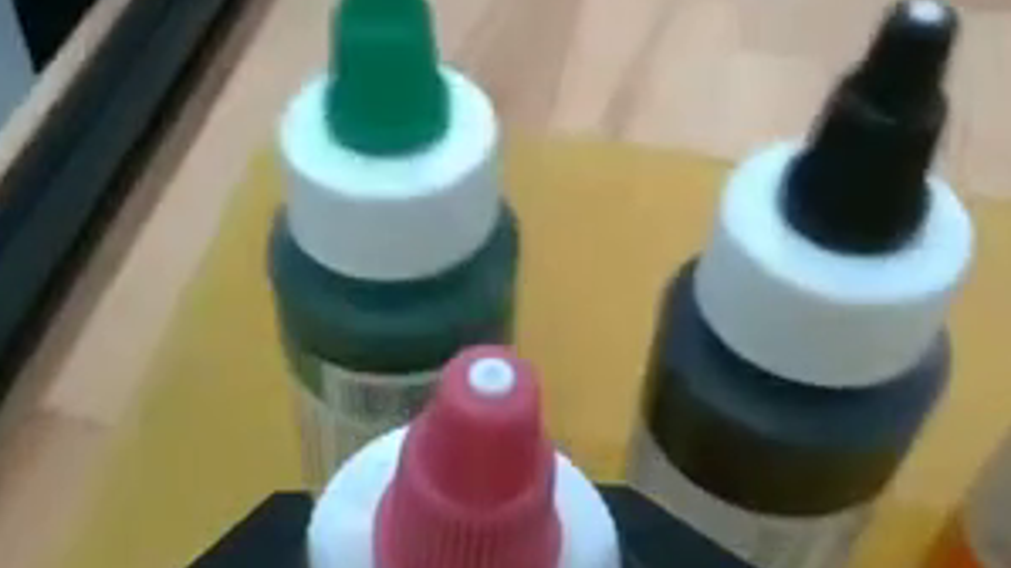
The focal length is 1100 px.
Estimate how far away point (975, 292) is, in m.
0.23
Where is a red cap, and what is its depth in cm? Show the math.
Location: (464, 515)
Edges: (390, 488), (552, 488)
Span in the image = 552 - 390 = 162 px
True span ~ 1.2 cm
Distance from the camera = focal length * true span / span in the image = 1100 * 1.2 / 162 = 8.1 cm
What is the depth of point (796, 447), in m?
0.12
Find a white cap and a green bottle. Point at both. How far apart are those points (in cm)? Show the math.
White cap: pixel (833, 316), depth ~ 11.9 cm
Green bottle: pixel (397, 231), depth ~ 13.4 cm
Gap in the image plane ~ 4.8 cm
Depth gap = 13.4 - 11.9 = 1.5 cm
Total distance = sqrt(gap in the image plane**2 + depth gap**2) = sqrt(4.8**2 + 1.5**2) = 5.0 cm
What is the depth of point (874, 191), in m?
0.11
